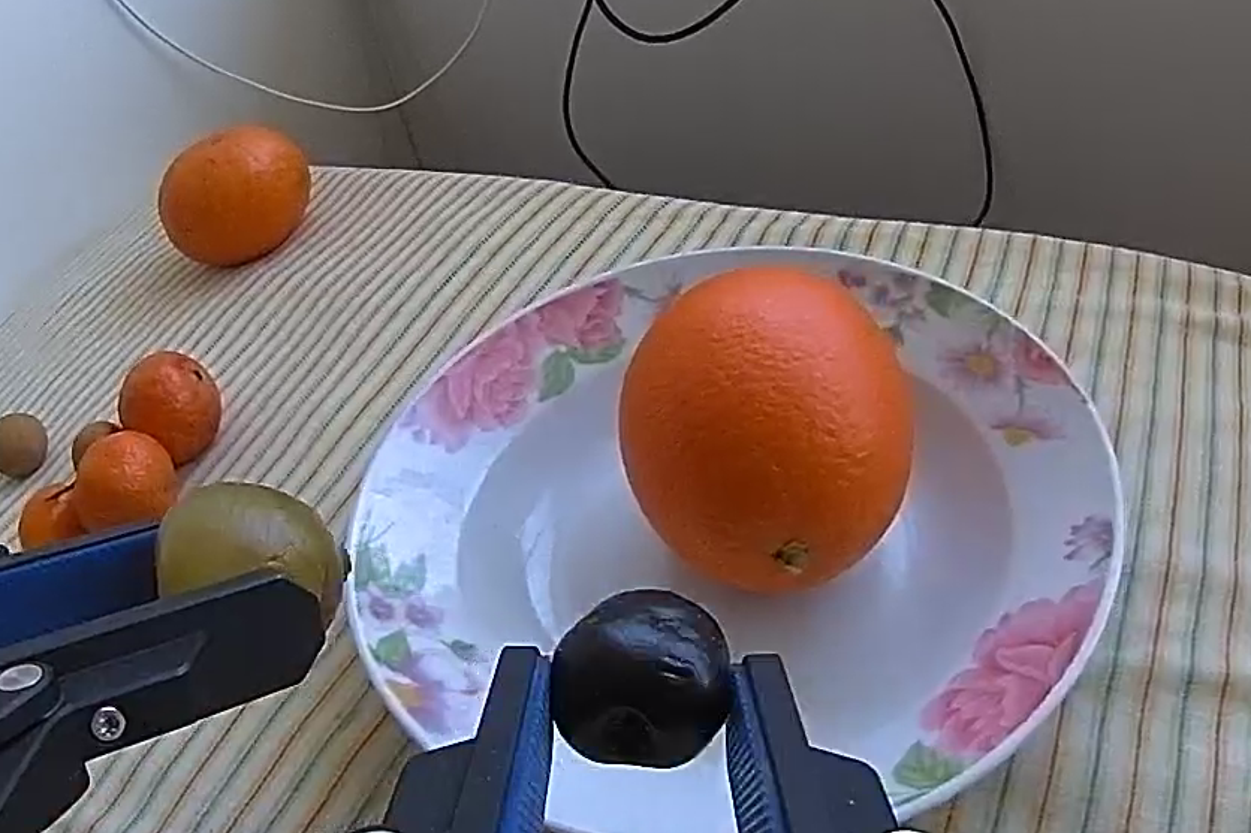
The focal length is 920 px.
**width of the dark plum seen at (639, 678)? Round it.**
The estimated width of the dark plum seen at (639, 678) is 0.02 m.

**What's the large orange seen at (766, 428)'s width? Round it.**
For the large orange seen at (766, 428), the width is 0.06 m.

**depth of the large orange seen at (766, 428)
Round it.**
The depth of the large orange seen at (766, 428) is 0.17 m.

**How far back from the lens is the floral plate seen at (1066, 461)? Round it.**
Along the camera's viewing axis, the floral plate seen at (1066, 461) is 0.19 m out.

